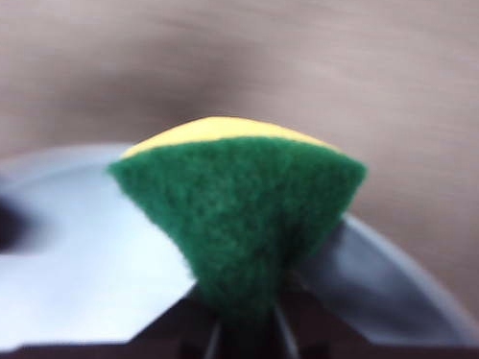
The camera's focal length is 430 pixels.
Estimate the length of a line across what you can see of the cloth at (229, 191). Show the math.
Actual size ≈ 4.7 cm
Opposite edges: (157, 134), (309, 254)
Size in pixels = √((309 - 157)² + (254 - 134)²) = 194 px
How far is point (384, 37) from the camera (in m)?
0.299
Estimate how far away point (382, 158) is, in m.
0.264
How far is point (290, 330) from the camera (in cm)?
8.4
